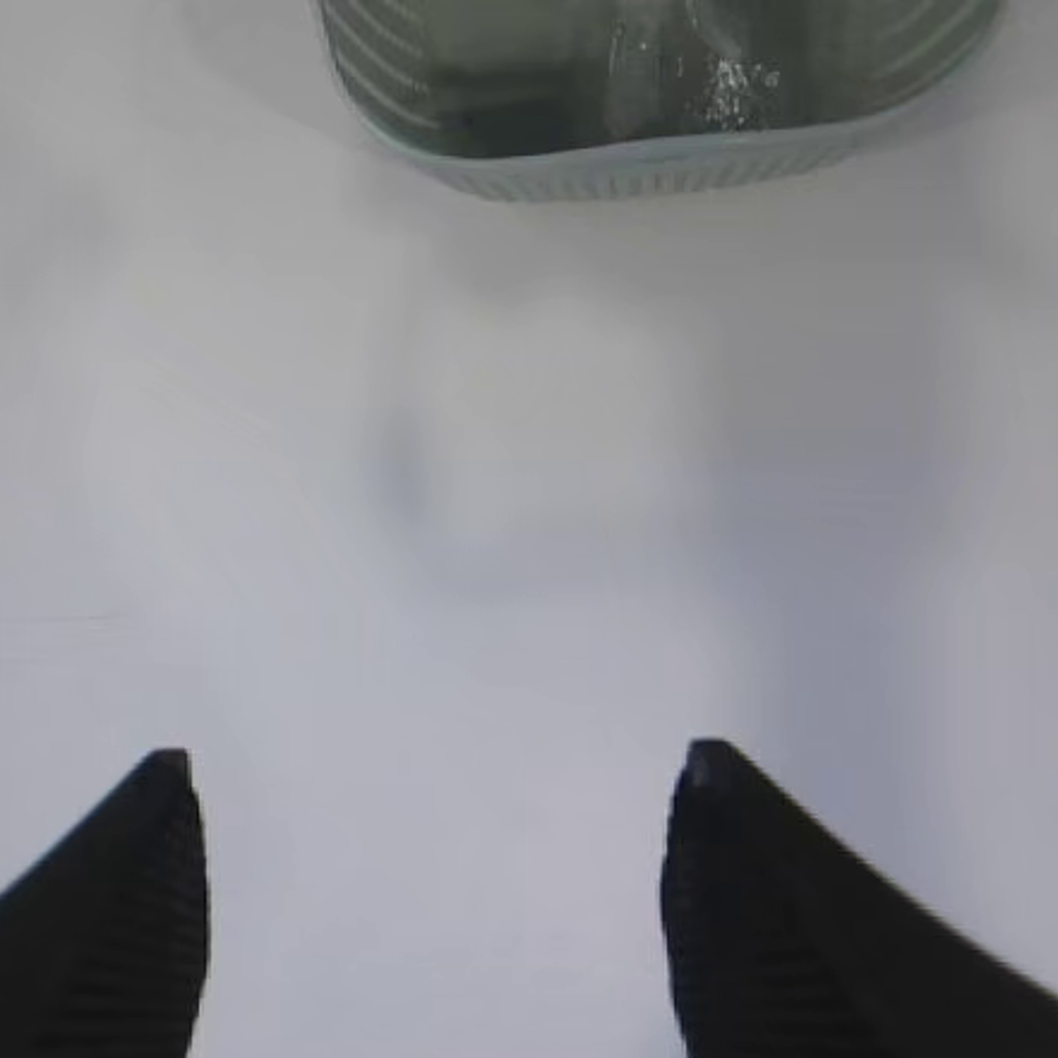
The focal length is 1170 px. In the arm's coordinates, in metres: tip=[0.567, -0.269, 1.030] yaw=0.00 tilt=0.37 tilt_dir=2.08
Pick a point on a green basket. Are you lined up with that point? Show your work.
Green basket: at (648, 85)
Where the gripper would land: (559, 537)
Offset right in the picture ~ 0.024 m
Offset up in the picture ~ 0.130 m
Picture right, in the arm's axes = (cos(yaw), sin(yaw)) = (cos(0.00), sin(0.00)) = (1.000, 0.000)
Picture up, in the arm's axes = (-sin(yaw), cos(yaw)) = (0.000, 1.000)
Move = offset right * picture right + offset up * picture up = 0.024 * (1.000, 0.000) + 0.130 * (0.000, 1.000) = (0.024, 0.130) m
Goal = tip + move = (0.567, -0.269) + (0.024, 0.130) = (0.591, -0.139) m
Length of the move = sqrt(0.024**2 + 0.130**2) = 0.132 m
Lined up (within 0.02 m)? 0.132 >= 0.02, so no
